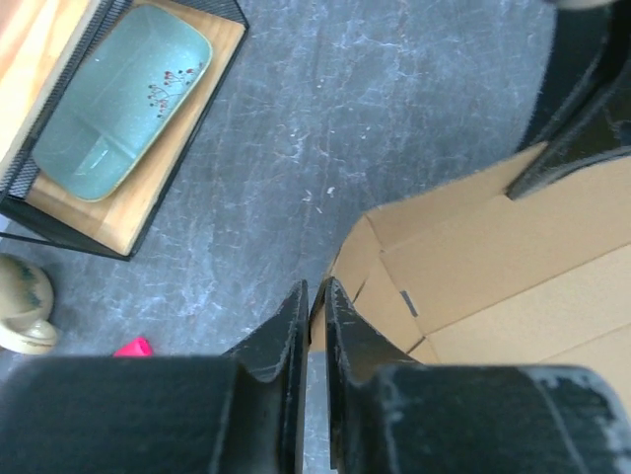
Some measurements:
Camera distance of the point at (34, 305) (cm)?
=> 38.0 centimetres
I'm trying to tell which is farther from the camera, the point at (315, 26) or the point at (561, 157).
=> the point at (315, 26)
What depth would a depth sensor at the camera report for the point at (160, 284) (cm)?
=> 40.7 centimetres
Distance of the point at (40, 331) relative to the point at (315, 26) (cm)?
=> 42.5 centimetres
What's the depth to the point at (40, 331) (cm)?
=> 37.3 centimetres
